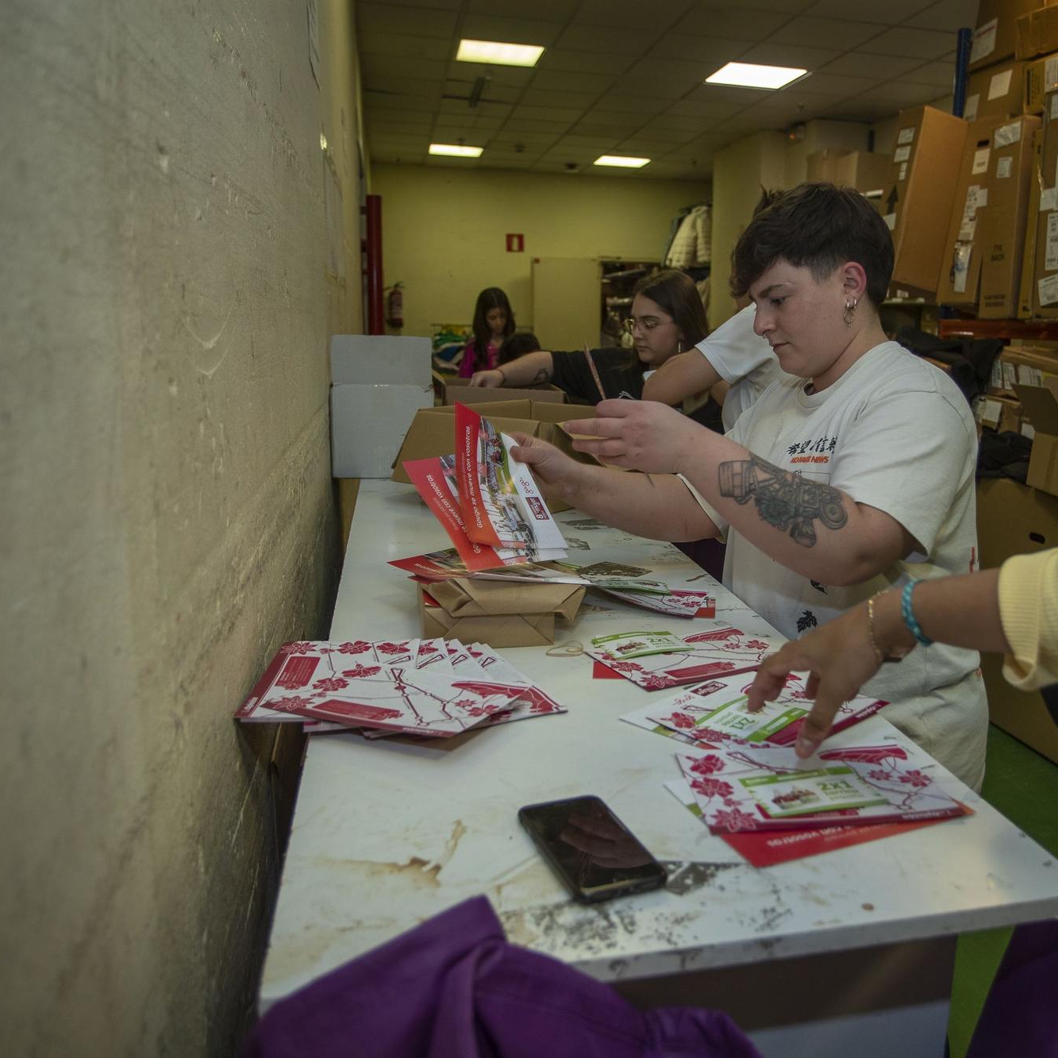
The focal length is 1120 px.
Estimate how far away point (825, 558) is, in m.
1.454
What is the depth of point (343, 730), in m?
1.210
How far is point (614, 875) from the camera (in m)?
0.988
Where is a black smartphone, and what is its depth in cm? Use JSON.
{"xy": [590, 848], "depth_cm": 102.2}
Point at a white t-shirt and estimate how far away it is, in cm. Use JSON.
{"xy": [901, 478], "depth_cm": 145.3}
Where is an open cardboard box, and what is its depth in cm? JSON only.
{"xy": [499, 417], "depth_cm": 232.2}
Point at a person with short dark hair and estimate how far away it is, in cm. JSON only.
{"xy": [815, 461], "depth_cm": 164.4}
